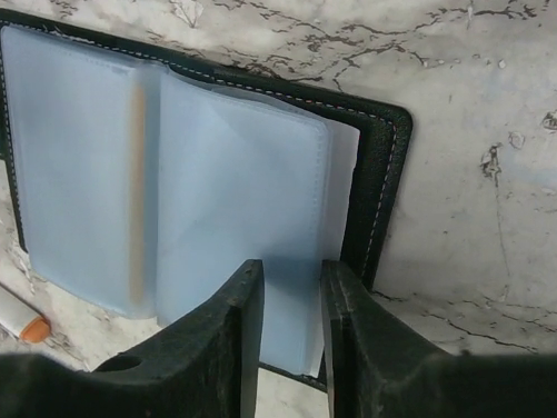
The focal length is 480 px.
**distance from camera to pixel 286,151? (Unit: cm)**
Around 13.5cm.

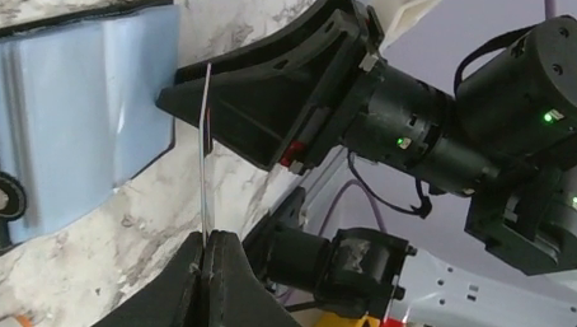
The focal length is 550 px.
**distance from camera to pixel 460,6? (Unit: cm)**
Around 72.0cm.

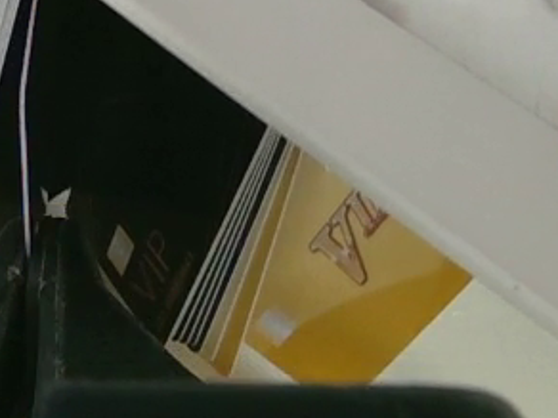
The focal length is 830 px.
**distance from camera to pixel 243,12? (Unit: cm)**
Around 14.5cm.

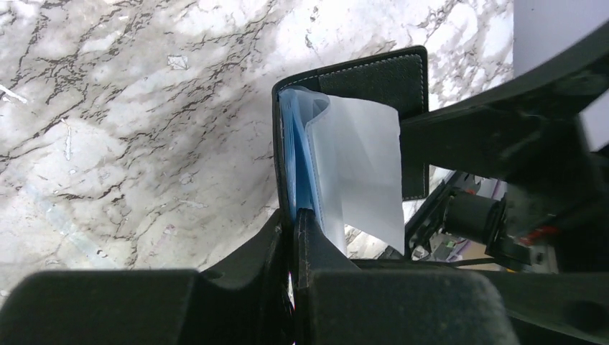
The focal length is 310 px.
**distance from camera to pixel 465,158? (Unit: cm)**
Around 17.1cm.

